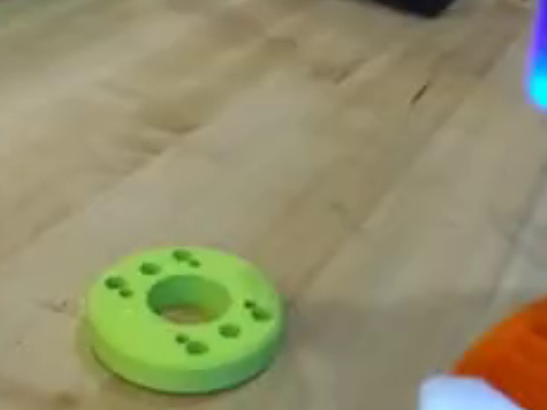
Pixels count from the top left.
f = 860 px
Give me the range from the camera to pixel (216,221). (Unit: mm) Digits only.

505

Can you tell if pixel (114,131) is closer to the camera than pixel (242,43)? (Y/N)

Y

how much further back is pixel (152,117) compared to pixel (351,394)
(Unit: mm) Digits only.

211

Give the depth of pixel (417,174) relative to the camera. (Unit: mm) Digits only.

578

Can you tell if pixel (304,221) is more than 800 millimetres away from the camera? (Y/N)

N

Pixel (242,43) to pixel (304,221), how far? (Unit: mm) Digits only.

262

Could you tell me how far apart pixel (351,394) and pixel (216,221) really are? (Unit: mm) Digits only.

152

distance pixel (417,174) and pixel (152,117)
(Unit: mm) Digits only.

183

